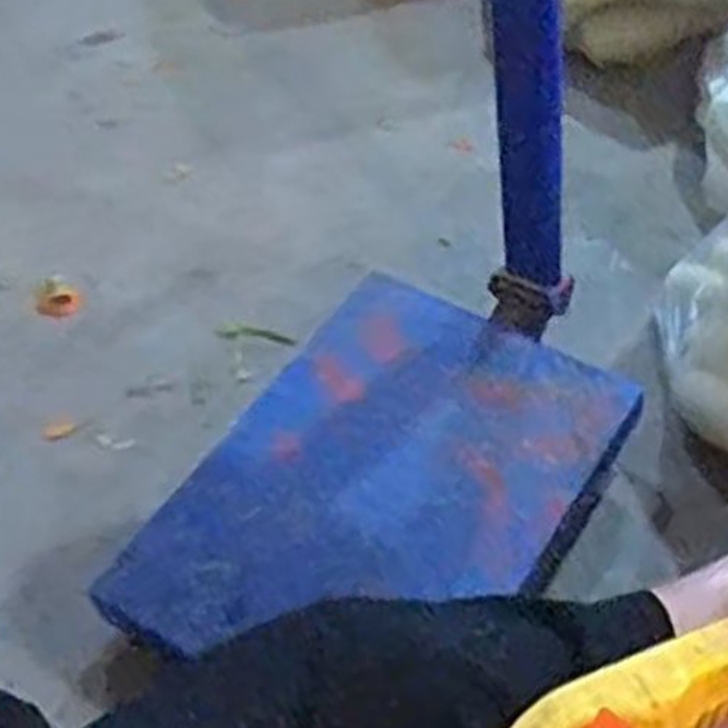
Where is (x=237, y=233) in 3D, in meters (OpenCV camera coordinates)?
(-0.142, -0.150, 1.332)

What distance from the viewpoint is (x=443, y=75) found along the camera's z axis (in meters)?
1.527

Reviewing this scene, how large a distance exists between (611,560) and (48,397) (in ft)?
1.839

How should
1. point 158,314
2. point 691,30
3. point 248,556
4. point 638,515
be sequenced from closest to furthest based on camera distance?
point 248,556 < point 638,515 < point 158,314 < point 691,30

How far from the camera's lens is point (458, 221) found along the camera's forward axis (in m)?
1.340

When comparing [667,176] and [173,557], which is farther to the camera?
[667,176]

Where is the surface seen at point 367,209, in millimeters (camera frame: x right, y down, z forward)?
(4, -183, 1361)

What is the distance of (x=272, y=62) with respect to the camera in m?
1.590

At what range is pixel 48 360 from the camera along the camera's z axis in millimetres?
1195

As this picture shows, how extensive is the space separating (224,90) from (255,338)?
0.486 m

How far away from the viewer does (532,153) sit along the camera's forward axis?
975 mm

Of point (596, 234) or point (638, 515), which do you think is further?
point (596, 234)

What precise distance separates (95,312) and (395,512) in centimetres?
46.2

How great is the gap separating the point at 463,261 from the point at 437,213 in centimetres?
12.2

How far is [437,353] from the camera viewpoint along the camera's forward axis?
106.0 cm

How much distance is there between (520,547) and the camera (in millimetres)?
927

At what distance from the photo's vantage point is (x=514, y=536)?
0.936 metres

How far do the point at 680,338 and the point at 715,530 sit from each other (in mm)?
199

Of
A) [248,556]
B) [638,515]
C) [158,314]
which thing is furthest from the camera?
[158,314]

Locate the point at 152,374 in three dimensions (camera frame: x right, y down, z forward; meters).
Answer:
(-0.210, 0.009, 1.196)

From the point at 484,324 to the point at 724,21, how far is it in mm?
545

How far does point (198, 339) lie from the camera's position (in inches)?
47.70

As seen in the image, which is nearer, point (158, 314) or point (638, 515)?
point (638, 515)
